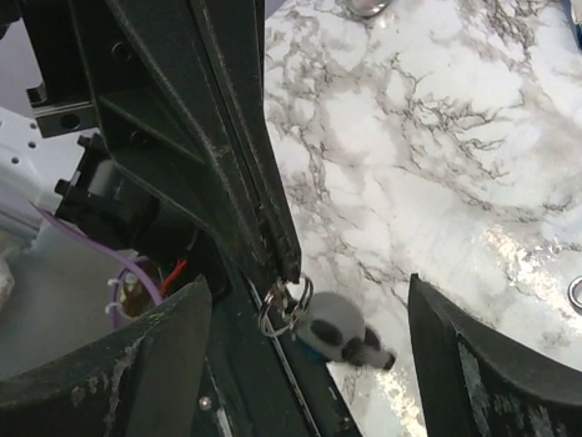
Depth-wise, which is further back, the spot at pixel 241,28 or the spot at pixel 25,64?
the spot at pixel 25,64
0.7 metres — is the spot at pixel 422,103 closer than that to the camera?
yes
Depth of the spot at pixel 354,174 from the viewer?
0.454 metres
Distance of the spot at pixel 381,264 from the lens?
0.390 metres
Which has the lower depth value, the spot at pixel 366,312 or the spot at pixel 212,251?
the spot at pixel 366,312
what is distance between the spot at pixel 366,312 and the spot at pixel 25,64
0.556 metres
